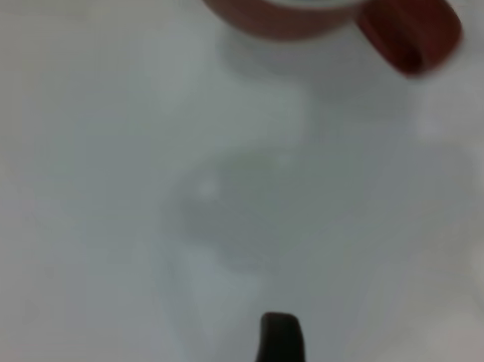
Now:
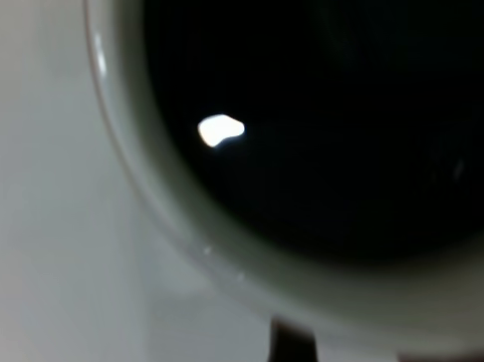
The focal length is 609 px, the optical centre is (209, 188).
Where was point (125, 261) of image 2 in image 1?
[229, 119]
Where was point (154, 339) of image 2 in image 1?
[265, 158]
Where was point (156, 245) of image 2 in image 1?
[242, 101]
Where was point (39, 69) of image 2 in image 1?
[137, 30]
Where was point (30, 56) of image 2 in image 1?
[129, 24]
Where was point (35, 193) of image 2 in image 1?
[163, 101]
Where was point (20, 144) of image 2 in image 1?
[144, 77]
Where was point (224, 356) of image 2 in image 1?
[310, 150]
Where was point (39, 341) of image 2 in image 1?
[201, 187]
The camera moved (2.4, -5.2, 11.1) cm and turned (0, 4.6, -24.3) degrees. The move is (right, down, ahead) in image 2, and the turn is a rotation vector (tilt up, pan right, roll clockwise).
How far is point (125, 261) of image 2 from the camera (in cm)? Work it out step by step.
In image 1: (229, 119)
Lens distortion: small
With the camera's turn undone = (229, 119) rotated by (0, -4.6, 24.3) degrees = (208, 123)
Shift in y = 123 - 261 = -138 px
Pixels from centre = 123 - 188 = -65 px
Depth = (focal length · move down - pixels from centre · move ahead) / shift = (609 · (-5.2) - (-65) · 11.1) / (-138) = (-3166.8 - (-721.5)) / (-138) = -2445.3 / (-138) = 17.7 cm
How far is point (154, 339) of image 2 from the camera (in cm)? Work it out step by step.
In image 1: (265, 158)
Lens distortion: small
With the camera's turn undone = (265, 158) rotated by (0, -4.6, 24.3) degrees = (225, 174)
Shift in y = 174 - 339 = -165 px
Pixels from centre = 174 - 188 = -14 px
Depth = (focal length · move down - pixels from centre · move ahead) / shift = (609 · (-5.2) - (-14) · 11.1) / (-165) = (-3166.8 - (-155.4)) / (-165) = -3011.4 / (-165) = 18.3 cm
